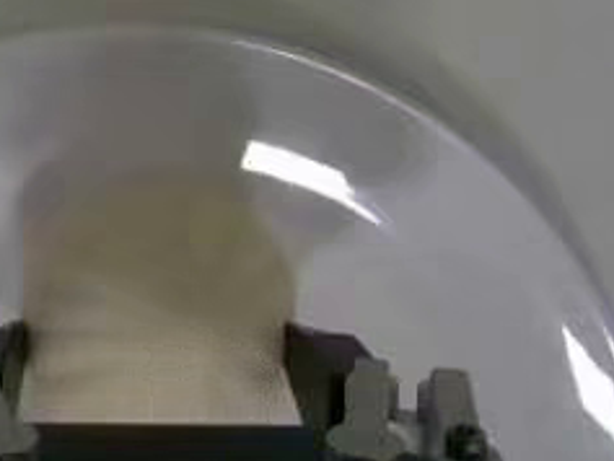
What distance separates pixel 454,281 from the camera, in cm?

27.9 centimeters

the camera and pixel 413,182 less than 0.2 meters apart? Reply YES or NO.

NO

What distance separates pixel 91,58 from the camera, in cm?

22.4 centimeters

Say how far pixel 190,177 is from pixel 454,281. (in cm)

8.9 centimeters

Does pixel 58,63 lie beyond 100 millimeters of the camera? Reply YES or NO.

YES

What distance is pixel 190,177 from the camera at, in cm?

24.7 centimeters

